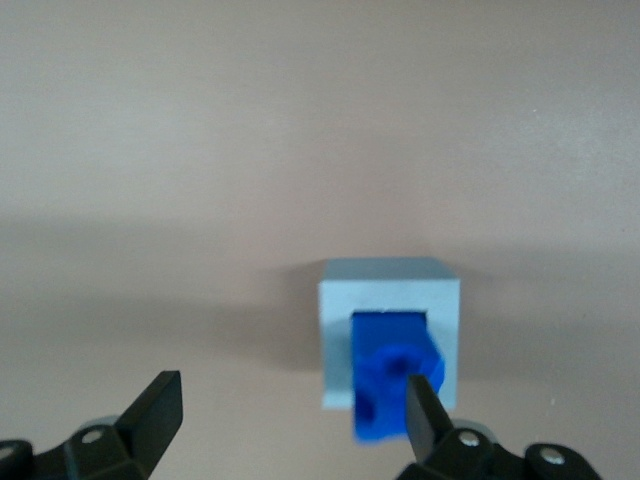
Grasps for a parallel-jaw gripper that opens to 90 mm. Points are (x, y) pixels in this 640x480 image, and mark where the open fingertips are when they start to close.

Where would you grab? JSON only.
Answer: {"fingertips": [[321, 365], [472, 355]]}

